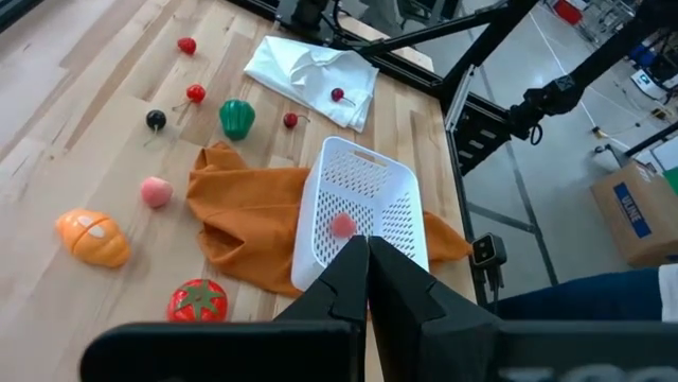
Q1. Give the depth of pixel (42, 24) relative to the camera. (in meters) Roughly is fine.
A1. 0.46 meters from the camera.

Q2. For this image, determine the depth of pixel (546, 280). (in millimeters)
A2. Roughly 2105 millimeters.

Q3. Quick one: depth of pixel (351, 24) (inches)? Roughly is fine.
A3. Pixel (351, 24) sits about 32 inches away.

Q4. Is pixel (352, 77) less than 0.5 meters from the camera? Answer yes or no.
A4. no

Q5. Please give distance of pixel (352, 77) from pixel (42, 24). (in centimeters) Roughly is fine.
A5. Best guess: 49 centimeters.

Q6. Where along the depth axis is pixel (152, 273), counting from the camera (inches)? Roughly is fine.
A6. Somewhere near 14 inches.

